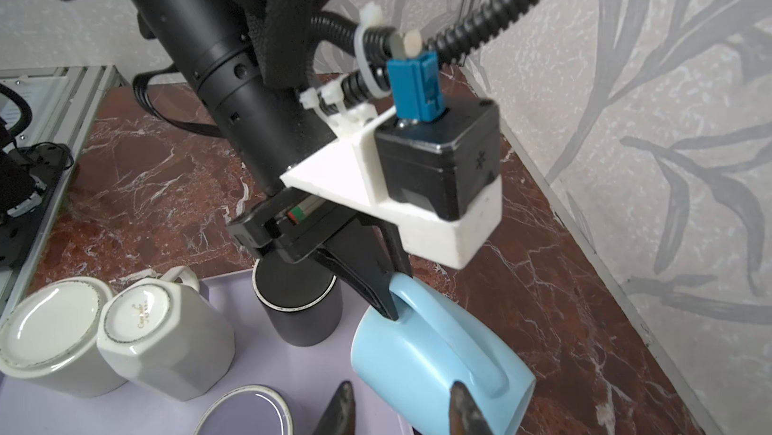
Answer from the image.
**Question:** Along the gripper's axis, how far is the light blue mug near [411, 355] ahead of the jaws (cm)? Leave out the unit.
**Answer:** 7.9

**Question:** Lateral shift needed to align the end effector with the light blue mug near [411, 355] (cm)?
**Answer:** right 0.6

